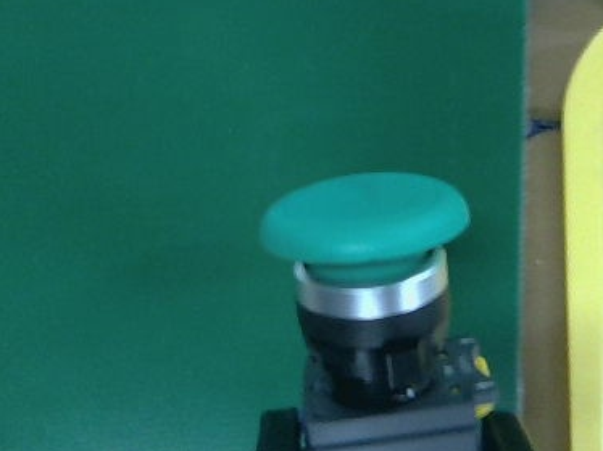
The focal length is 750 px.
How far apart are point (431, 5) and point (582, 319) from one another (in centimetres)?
13.5

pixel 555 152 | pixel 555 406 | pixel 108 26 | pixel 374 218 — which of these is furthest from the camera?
pixel 555 406

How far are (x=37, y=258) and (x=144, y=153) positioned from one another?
38 millimetres

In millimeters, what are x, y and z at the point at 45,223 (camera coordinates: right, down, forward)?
(-63, -1, 189)

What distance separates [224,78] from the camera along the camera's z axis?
182mm

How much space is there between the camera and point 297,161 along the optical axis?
0.623ft

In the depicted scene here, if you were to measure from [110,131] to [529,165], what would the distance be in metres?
0.156

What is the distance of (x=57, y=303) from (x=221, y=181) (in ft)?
0.174

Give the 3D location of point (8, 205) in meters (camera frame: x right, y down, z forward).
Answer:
(-0.072, -0.005, 0.187)

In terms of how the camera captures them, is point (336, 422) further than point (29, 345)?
No

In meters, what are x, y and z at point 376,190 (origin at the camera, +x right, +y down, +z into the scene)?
(0.016, -0.007, 0.160)

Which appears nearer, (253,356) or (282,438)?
(282,438)

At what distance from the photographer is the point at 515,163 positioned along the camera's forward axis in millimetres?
194

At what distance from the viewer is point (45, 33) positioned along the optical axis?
6.91 inches

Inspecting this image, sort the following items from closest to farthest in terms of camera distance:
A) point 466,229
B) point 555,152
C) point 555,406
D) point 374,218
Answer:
point 374,218
point 466,229
point 555,152
point 555,406

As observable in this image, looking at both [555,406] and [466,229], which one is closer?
[466,229]

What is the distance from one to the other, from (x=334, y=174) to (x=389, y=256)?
0.057 metres

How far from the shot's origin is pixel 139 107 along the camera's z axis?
7.19 inches

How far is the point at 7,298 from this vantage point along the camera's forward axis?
195mm

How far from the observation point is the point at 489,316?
0.678 feet

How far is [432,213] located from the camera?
0.474 feet

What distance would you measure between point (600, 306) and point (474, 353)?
117mm

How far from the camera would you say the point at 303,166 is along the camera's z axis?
190mm
